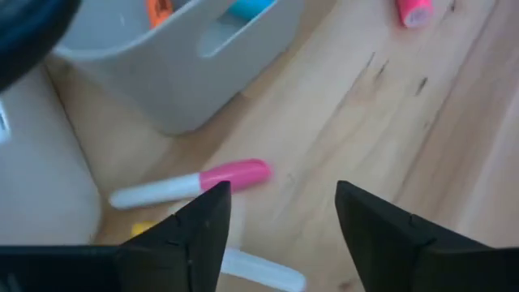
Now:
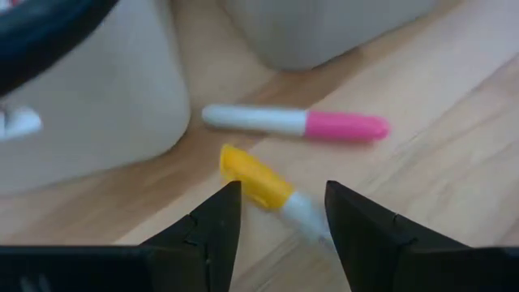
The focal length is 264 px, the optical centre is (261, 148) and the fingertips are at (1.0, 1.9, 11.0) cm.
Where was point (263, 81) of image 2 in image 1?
[162, 150]
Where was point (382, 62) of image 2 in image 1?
[262, 101]
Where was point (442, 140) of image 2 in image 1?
[320, 160]
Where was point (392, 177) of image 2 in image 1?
[288, 204]
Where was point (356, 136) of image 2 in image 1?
[247, 181]
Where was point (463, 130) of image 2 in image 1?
[335, 146]
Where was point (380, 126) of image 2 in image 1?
[265, 167]
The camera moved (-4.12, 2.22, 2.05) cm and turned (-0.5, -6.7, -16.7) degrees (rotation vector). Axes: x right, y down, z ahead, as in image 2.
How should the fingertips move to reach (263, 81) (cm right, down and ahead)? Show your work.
Same point in image 1: (162, 150)
Lens distortion: small
Without the rotation = (162, 150) rotated by (0.5, 6.7, 16.7) degrees = (199, 125)
Shift in x = 199 - 263 = -64 px
Pixels from centre = 199 - 261 = -62 px
Depth = (focal length × move right - pixels from centre × move ahead) / shift = (264 × (-4.12) - (-62) × 2.05) / (-64) = (-1087.68 - (-127.1)) / (-64) = -960.58 / (-64) = 15.0 cm
Right of the camera = (x - centre x) × depth / focal length = (263 - 261) × 15.0 / 264 = 0.1 cm
Down from the camera = (y - centre y) × depth / focal length = (81 - 148) × 15.0 / 264 = -3.8 cm
From the fingertips = (right, down, depth) - fingertips = (0.1, -3.8, 15.0) - (1.0, 1.9, 11.0) = (-0.9, -5.7, 4.0) cm
Would the fingertips close on that exact spot? no
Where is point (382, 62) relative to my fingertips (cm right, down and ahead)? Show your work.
Same point in image 1: (262, 101)
Lens distortion: small
Without the rotation = (262, 101) rotated by (0.5, 6.7, 16.7) degrees = (307, 105)
Shift in x = 307 - 382 = -75 px
Pixels from centre = 307 - 261 = 46 px
Depth = (focal length × move right - pixels from centre × move ahead) / shift = (264 × (-4.12) - 46 × 2.05) / (-75) = (-1087.68 - 94.3) / (-75) = -1181.98 / (-75) = 15.8 cm
Right of the camera = (x - centre x) × depth / focal length = (382 - 261) × 15.8 / 264 = 7.2 cm
Down from the camera = (y - centre y) × depth / focal length = (62 - 148) × 15.8 / 264 = -5.1 cm
From the fingertips = (right, down, depth) - fingertips = (7.2, -5.1, 15.8) - (1.0, 1.9, 11.0) = (6.2, -7.0, 4.8) cm
Would the fingertips close on that exact spot? no
